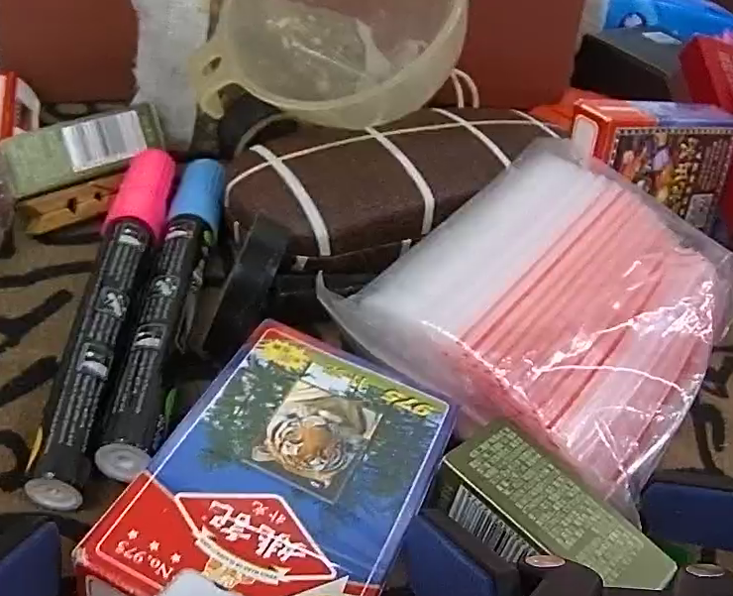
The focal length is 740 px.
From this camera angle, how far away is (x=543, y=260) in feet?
0.690

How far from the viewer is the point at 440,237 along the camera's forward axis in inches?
8.49

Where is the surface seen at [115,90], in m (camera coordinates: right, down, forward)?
(-0.111, -0.096, 0.315)

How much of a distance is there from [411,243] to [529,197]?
43mm

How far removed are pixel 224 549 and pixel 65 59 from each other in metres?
0.244

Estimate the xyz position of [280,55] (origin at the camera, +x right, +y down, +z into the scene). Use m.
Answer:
(-0.030, -0.093, 0.271)

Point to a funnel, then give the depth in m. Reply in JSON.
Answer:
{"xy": [346, 13], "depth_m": 0.280}

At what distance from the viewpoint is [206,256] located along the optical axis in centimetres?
22.7

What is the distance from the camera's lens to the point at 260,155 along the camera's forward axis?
0.811 feet

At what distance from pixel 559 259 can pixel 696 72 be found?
17.6 centimetres

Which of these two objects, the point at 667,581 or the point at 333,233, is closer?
the point at 667,581

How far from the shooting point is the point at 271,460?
0.544ft

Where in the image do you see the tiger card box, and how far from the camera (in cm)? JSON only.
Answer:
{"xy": [276, 469], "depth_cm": 16.4}

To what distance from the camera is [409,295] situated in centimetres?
20.0

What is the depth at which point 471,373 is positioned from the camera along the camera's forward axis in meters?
0.187

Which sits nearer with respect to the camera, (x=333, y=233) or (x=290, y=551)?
(x=290, y=551)

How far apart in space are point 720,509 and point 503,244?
0.313 ft

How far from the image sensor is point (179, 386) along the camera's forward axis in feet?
0.640

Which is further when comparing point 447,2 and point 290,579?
point 447,2

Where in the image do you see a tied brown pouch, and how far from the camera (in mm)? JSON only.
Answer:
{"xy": [366, 181], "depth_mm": 238}
